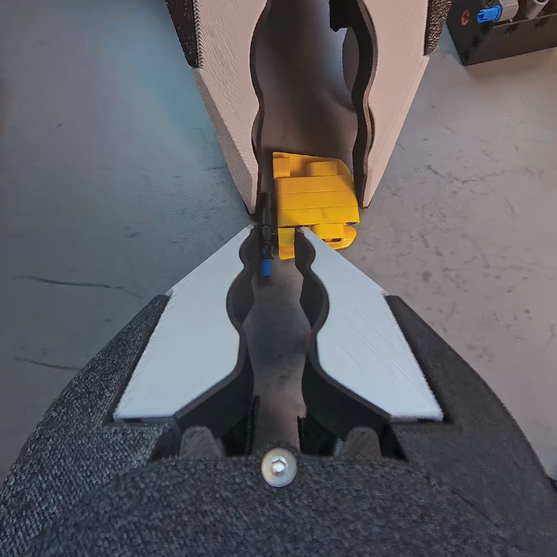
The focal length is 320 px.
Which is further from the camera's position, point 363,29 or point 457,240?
point 457,240

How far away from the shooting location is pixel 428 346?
7.9 cm

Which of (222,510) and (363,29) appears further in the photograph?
(363,29)

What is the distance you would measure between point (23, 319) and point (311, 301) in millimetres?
135

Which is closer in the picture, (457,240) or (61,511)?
(61,511)

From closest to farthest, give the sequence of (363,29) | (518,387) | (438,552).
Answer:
(438,552)
(363,29)
(518,387)

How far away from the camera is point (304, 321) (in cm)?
15.0

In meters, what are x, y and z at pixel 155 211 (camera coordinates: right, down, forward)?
(-0.061, -0.034, 0.157)

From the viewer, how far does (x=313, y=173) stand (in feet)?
0.496

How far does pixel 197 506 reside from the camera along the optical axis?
4.9cm

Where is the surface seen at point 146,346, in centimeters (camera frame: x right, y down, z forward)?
(-3.2, 1.6, 7.9)

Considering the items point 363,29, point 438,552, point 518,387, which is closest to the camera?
point 438,552

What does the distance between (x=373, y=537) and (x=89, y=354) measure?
14.2 cm

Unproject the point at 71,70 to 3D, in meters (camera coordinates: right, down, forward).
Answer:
(-0.112, -0.114, 0.167)

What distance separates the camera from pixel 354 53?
5.48 inches

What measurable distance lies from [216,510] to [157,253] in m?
0.125

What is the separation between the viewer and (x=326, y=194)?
0.150 m

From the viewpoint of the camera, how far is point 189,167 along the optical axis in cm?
16.0

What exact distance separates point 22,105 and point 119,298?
0.118m

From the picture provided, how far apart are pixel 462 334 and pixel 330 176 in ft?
0.319

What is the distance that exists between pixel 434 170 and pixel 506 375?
10.3 cm

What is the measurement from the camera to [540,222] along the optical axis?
157 mm

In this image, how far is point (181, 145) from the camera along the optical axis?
162mm
